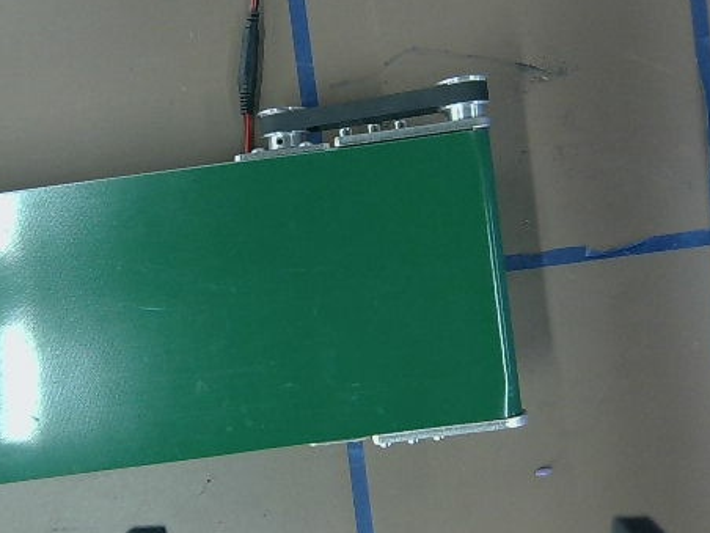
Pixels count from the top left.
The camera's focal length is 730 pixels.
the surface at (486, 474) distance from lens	0.449 meters
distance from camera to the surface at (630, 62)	0.435 meters
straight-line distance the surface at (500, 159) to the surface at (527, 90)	0.044 meters
